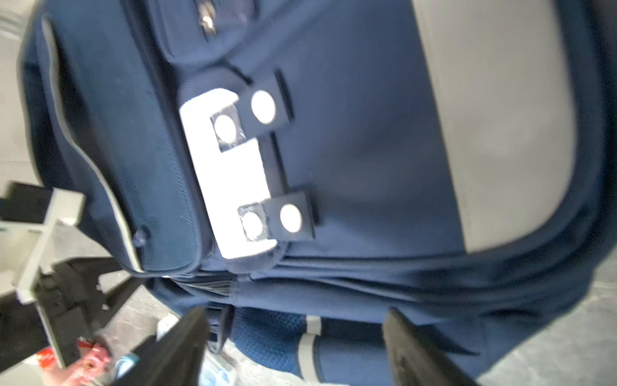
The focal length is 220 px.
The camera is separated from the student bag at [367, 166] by 11.0 centimeters.
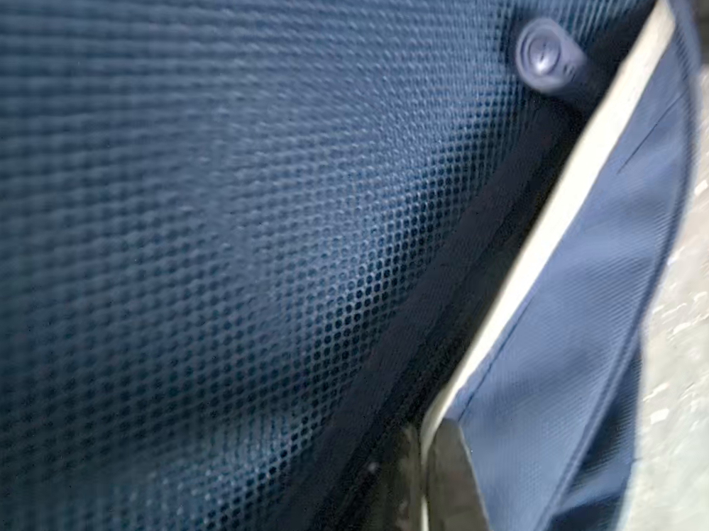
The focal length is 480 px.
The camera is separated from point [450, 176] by 9.0 centimeters.
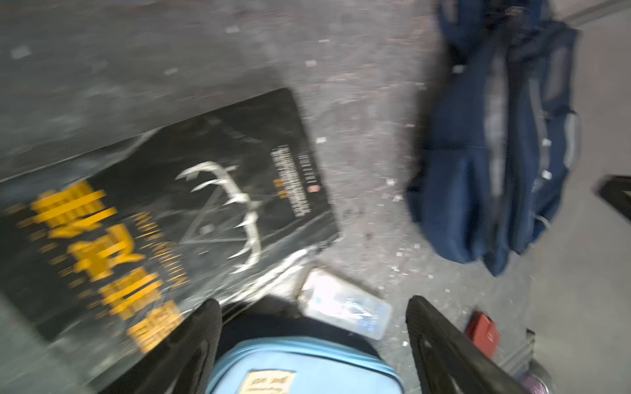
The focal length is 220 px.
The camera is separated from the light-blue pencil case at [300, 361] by 19.0 centimeters.
